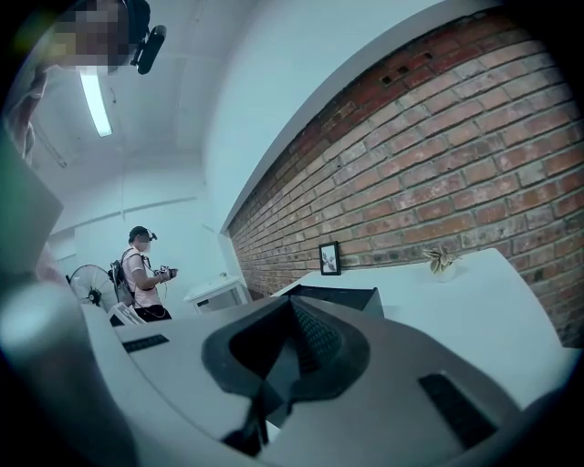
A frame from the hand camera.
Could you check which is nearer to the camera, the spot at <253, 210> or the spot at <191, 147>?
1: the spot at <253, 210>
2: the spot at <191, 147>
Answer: 1
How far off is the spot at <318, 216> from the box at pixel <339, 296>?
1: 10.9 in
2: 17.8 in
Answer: 2
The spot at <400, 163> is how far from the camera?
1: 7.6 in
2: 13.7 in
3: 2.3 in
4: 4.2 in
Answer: 2
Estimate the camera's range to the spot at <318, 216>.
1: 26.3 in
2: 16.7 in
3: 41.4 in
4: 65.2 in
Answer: 1
